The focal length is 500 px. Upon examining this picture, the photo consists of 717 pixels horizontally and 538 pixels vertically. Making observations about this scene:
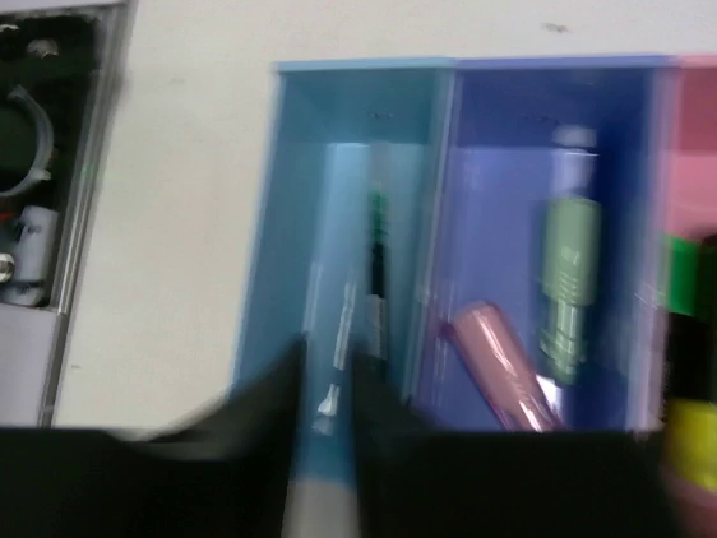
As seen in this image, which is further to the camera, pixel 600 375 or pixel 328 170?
pixel 328 170

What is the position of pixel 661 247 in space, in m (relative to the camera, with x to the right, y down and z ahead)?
(0.133, -0.009, 0.221)

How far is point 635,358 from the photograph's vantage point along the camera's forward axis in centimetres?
16.5

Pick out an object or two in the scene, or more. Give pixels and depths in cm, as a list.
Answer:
- light blue tray (300, 154): 24.5 cm

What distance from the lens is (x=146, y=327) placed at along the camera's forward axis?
296 mm

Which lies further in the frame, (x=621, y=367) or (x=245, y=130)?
(x=245, y=130)

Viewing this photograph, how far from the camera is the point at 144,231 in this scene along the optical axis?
0.307 meters

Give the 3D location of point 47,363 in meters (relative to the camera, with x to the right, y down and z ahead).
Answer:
(-0.197, 0.060, 0.308)

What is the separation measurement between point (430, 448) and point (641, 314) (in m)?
0.161

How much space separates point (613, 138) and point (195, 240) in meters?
0.226

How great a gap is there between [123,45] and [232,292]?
19.2 centimetres

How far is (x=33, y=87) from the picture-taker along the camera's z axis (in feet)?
1.094

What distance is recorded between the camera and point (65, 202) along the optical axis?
0.320 meters

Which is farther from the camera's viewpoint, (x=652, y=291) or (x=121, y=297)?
(x=121, y=297)

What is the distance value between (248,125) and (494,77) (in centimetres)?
15.9

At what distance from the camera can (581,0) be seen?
0.261m

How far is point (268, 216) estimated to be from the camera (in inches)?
8.55

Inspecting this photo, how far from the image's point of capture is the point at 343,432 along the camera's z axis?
7.7 centimetres
